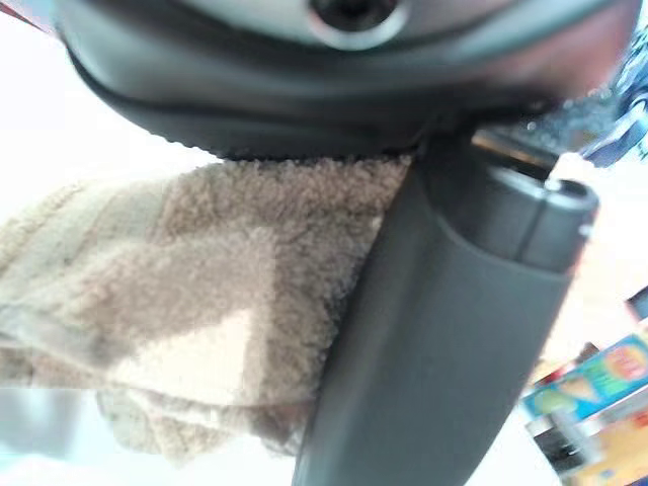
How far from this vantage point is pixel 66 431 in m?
0.09

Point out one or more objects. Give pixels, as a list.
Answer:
- cloth (171, 295)

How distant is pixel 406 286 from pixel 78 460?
0.12 metres

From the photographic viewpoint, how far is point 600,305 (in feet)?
0.28

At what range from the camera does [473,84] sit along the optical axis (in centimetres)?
4.8

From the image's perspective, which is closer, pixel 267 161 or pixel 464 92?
pixel 464 92

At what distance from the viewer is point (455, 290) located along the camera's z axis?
6.3 cm

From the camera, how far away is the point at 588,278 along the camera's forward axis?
0.08 m

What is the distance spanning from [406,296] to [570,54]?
0.158ft

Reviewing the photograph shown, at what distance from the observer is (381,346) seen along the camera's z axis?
0.07 meters

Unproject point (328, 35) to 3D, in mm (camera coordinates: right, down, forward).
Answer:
(-2, -33, 46)

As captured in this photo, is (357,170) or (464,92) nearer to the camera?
(464,92)

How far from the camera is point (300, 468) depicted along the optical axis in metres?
0.09

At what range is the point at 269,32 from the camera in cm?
4.7

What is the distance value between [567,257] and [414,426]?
52 mm

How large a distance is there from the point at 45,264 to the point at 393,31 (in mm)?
104

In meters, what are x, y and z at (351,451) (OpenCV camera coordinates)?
(0.003, 0.051, 0.080)
